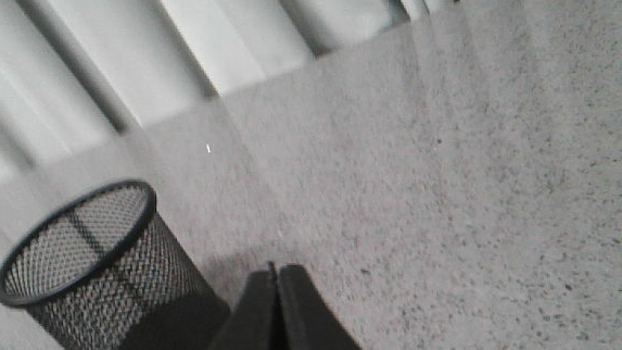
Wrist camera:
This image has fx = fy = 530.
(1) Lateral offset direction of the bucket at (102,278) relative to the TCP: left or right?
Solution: left
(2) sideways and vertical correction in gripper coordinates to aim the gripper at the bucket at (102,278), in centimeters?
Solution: left by 7.8 centimeters, then down by 6.1 centimeters
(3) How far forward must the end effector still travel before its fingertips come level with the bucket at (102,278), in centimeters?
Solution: 10.8 centimeters
